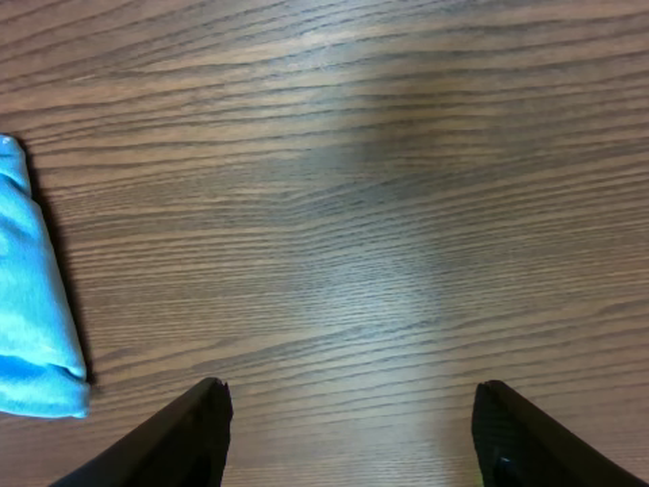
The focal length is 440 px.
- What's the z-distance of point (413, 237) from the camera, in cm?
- 23.7 cm
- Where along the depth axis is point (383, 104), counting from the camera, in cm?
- 20.8 cm
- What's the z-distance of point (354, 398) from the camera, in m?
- 0.294 m
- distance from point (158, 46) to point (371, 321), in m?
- 0.184 m
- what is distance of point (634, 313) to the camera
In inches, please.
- 9.4 in
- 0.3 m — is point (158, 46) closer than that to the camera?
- yes
